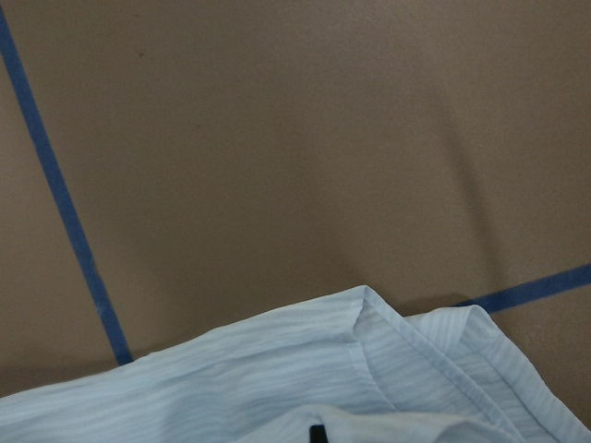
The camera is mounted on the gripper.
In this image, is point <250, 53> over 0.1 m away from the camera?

yes

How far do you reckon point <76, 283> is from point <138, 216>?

0.055 m

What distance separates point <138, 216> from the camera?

0.239 m

